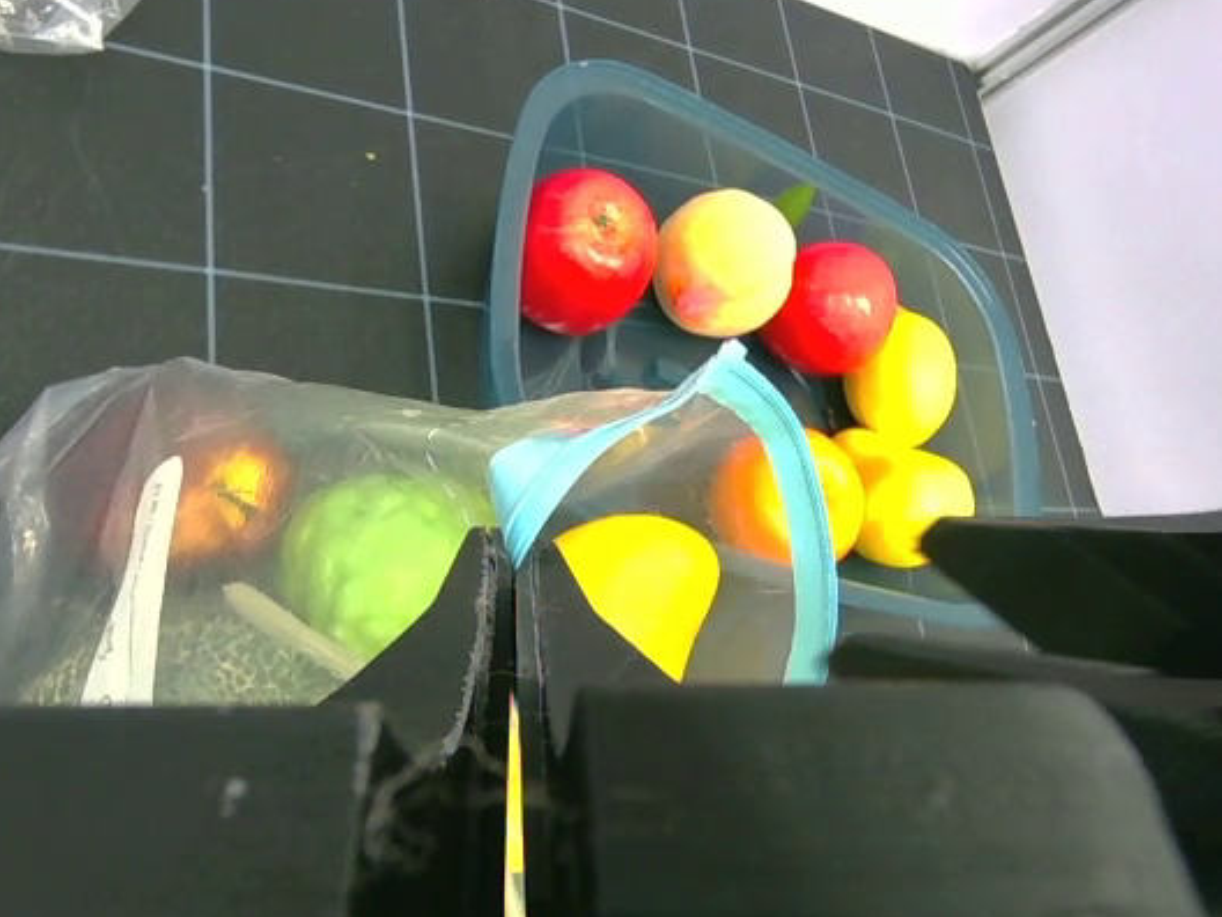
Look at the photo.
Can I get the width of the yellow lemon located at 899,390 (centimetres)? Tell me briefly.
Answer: 5.9 cm
